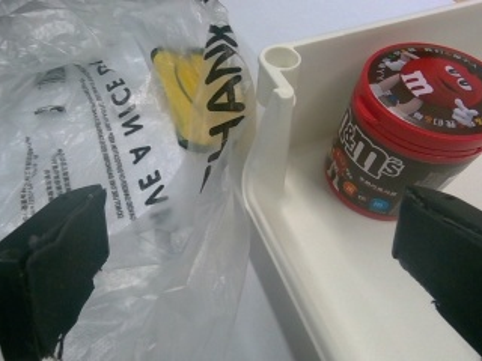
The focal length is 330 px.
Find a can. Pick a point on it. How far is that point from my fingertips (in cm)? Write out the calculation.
Where the fingertips would meet: at (248, 199), depth ≈ 11.2 cm
Can: at (430, 112), depth ≈ 13.5 cm
Ahead = object depth − fingertip depth = 13.5 − 11.2 = 2.3 cm
Right of the fingertips ≈ 7.7 cm
Down from the fingertips ≈ -3.5 cm
Straight-line distance = √(ahead² + right² + down²) = √(2.3² + 7.7² + (-3.5)²) = 8.8 cm
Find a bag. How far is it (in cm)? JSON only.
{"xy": [71, 94], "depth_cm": 23.9}
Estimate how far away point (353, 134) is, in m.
0.16
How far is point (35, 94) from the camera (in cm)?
24.4
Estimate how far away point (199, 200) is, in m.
0.18
